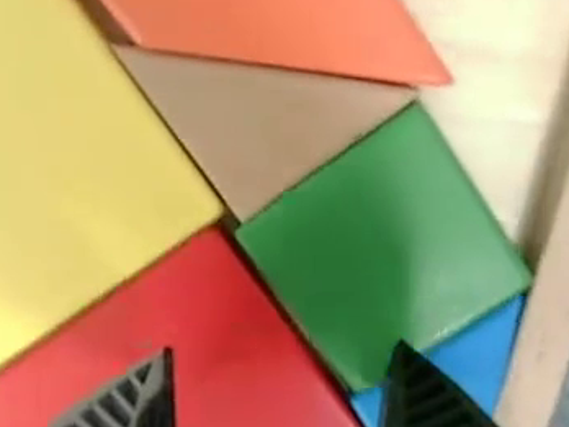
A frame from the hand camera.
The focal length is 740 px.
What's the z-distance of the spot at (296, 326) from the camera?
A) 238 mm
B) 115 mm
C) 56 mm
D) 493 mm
B
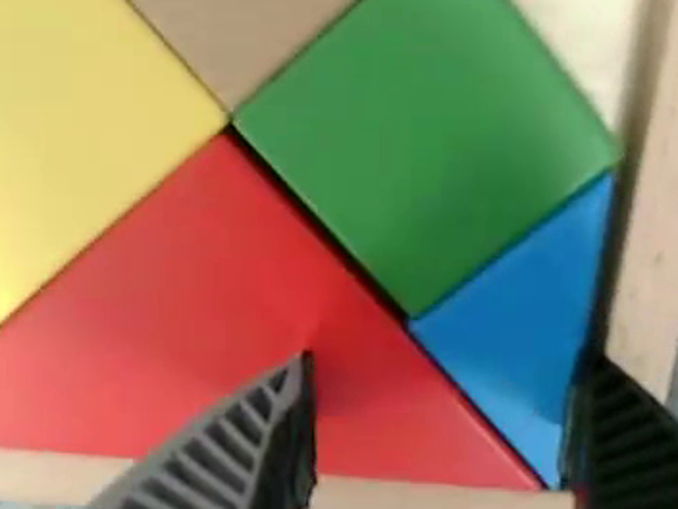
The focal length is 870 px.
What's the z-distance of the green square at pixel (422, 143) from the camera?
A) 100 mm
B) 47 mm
A
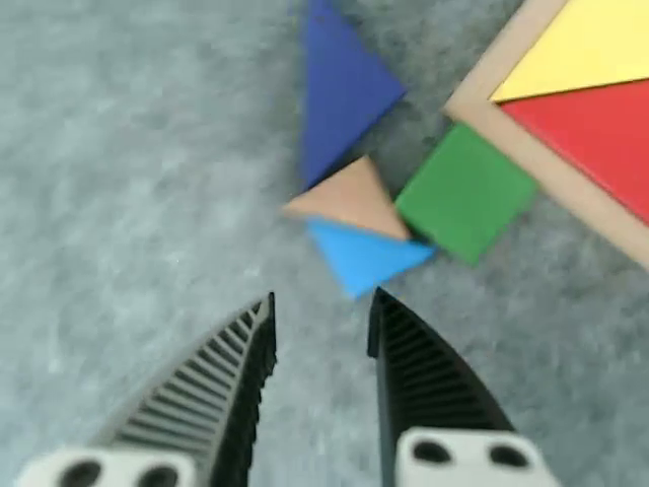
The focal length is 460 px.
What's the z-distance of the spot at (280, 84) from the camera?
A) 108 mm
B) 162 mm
B
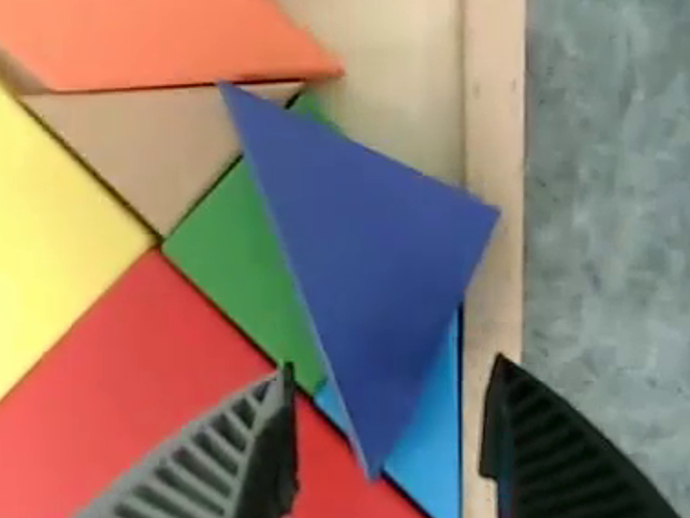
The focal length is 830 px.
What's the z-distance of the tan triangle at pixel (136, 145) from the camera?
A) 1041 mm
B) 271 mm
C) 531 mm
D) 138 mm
D
